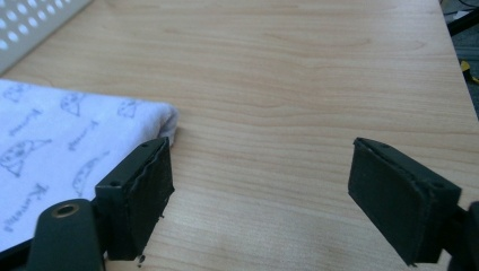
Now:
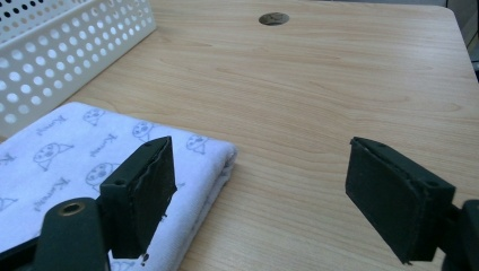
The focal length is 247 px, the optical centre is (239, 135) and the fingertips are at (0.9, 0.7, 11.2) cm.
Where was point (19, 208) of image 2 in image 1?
out of view
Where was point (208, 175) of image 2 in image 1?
[137, 140]
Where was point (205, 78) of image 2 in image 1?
[151, 41]
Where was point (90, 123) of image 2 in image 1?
[11, 100]
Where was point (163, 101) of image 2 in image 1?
[104, 70]
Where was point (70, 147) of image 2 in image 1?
out of view
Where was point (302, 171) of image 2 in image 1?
[253, 127]
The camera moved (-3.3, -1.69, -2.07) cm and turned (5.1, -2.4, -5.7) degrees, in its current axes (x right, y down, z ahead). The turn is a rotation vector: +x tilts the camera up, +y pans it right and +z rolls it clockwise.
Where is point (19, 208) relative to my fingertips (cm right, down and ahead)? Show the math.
Same point in image 1: out of view, so can't triangulate
Depth ≈ 17.0 cm
Right of the camera ≈ -15.3 cm
Down from the camera ≈ 5.1 cm
Offset = (right, down, depth) - fingertips = (-15.3, 5.1, 17.0) - (0.9, 0.7, 11.2) = (-16.2, 4.4, 5.8) cm
Between the fingers? no
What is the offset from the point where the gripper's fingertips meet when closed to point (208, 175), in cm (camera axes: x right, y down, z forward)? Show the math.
Same point in image 1: (137, 140)
Lens distortion: small
With the camera's turn undone = (137, 140) rotated by (-5.1, 2.4, 5.7) degrees = (147, 152)
Shift in x = 147 - 208 = -61 px
Pixels from centre = 147 - 239 = -92 px
Depth = (focal length · move right - pixels from centre · move ahead) / shift = (247 · (-3.3) - (-92) · (-2.07)) / (-61) = (-815.1 - 190.44) / (-61) = -1005.54 / (-61) = 16.5 cm
Right of the camera = (x - centre x) · depth / focal length = (208 - 239) · 16.5 / 247 = -2.1 cm
Down from the camera = (y - centre y) · depth / focal length = (175 - 135) · 16.5 / 247 = 2.7 cm
Offset = (right, down, depth) - fingertips = (-2.1, 2.7, 16.5) - (0.9, 0.7, 11.2) = (-3.0, 2.0, 5.3) cm
Between the fingers? no
